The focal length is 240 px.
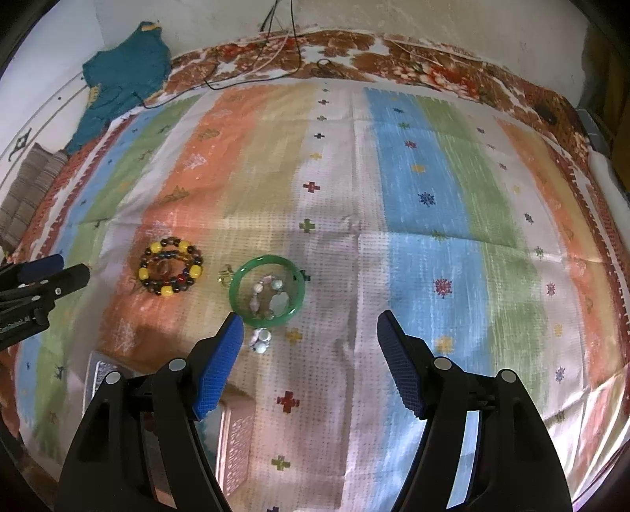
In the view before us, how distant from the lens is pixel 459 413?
0.164 feet

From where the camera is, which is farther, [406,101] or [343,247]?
[406,101]

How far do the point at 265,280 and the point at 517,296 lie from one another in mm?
289

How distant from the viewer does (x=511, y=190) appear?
28.5 cm

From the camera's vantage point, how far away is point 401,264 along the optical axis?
23.1 centimetres

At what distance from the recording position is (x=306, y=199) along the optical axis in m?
0.273

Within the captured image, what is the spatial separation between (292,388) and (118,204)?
37.6 centimetres

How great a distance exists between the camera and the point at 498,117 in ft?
1.332

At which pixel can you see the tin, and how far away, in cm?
(236,449), 12.6 cm

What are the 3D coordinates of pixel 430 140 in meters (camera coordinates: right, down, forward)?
(0.192, -0.193, 0.334)

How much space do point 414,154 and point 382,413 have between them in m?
0.330

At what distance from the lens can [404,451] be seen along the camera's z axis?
0.475ft

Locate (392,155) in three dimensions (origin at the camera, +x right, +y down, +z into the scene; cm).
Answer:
(11.1, -14.5, 31.1)

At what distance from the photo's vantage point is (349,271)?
23.0cm

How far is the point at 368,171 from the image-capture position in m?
0.295

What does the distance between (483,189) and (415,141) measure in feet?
0.431

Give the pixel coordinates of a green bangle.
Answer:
(267,290)

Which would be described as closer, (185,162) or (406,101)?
(185,162)

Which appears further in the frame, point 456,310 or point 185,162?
point 185,162
